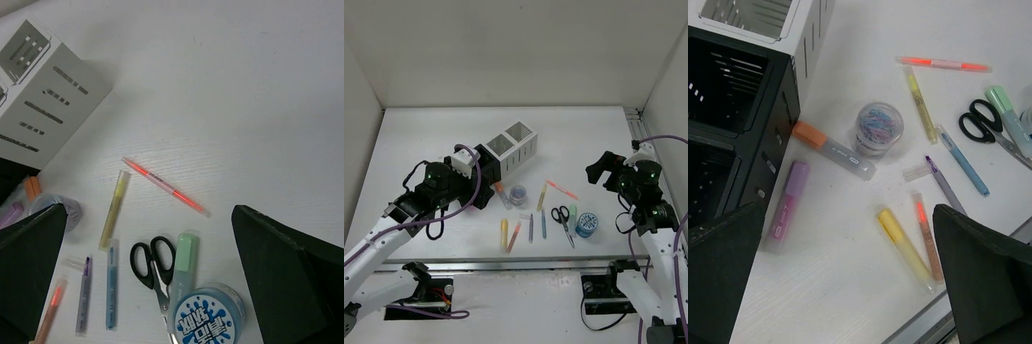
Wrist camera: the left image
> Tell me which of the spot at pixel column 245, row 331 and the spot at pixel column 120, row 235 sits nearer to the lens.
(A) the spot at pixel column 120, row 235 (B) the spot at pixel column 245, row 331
B
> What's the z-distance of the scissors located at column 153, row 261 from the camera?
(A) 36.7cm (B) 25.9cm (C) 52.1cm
A
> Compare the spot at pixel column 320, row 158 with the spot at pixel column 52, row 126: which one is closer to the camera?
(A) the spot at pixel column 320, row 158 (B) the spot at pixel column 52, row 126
A
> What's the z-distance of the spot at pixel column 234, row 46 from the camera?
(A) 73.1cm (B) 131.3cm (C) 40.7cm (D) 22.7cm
C
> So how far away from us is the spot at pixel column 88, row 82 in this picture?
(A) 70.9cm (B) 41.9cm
B
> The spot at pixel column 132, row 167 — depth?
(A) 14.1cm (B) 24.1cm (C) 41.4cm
C
